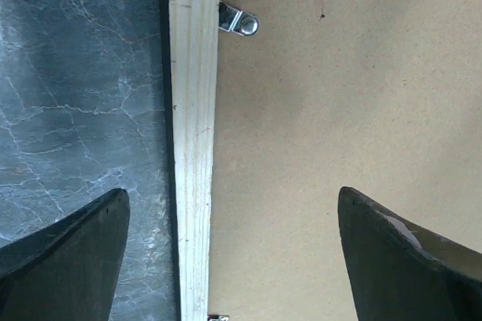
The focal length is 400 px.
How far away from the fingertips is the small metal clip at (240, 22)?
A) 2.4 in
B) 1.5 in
A) 2.4 in
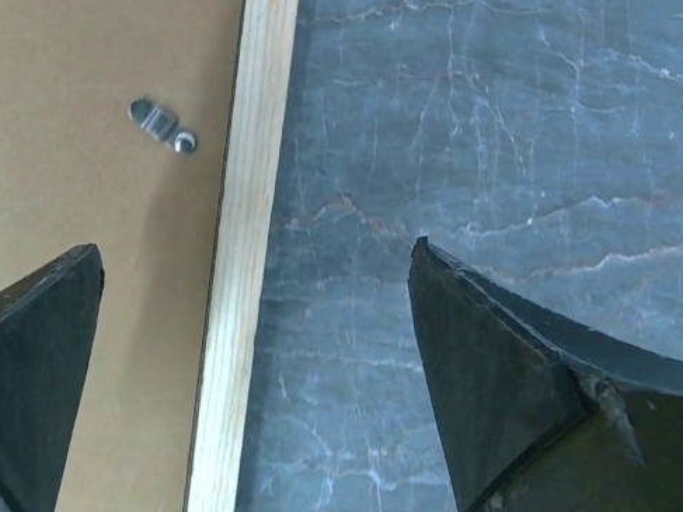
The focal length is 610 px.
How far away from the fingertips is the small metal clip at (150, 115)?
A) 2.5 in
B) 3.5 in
A) 2.5 in
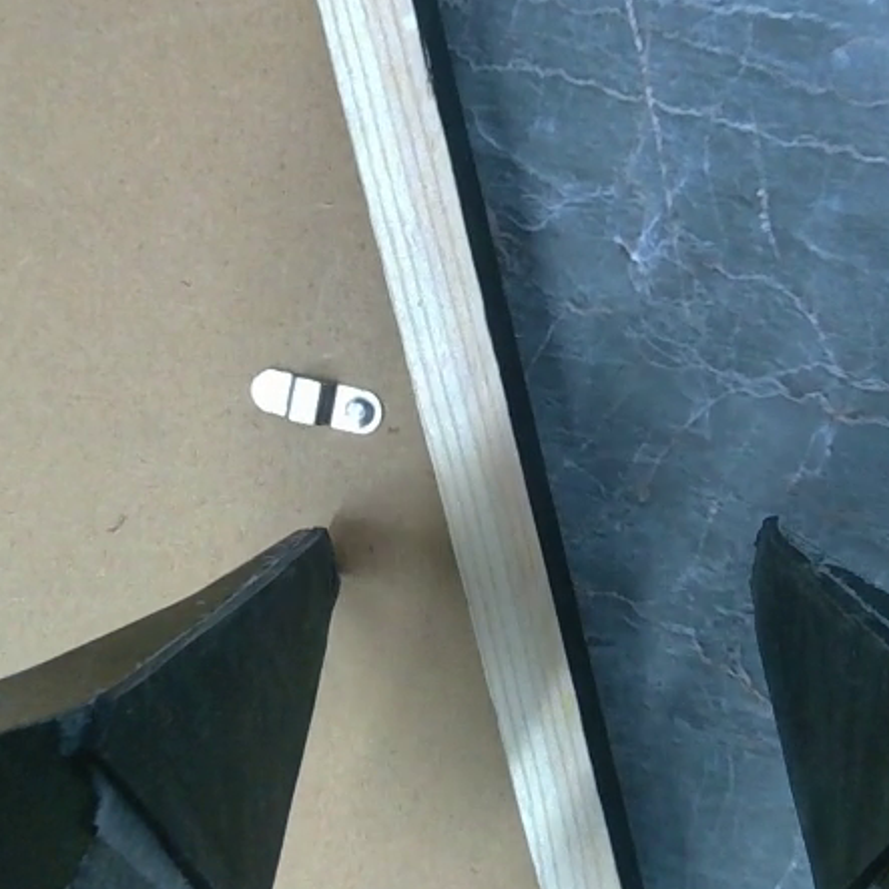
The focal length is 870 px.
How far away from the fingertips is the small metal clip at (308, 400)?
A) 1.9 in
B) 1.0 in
A) 1.9 in
